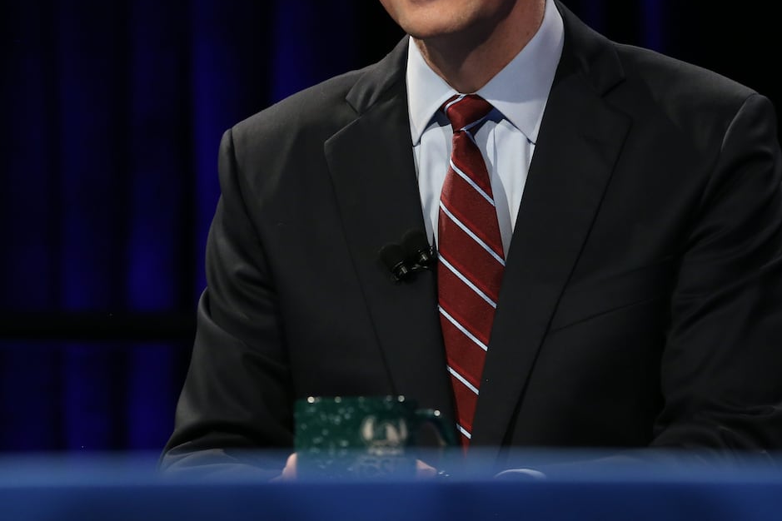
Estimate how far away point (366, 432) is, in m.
5.958
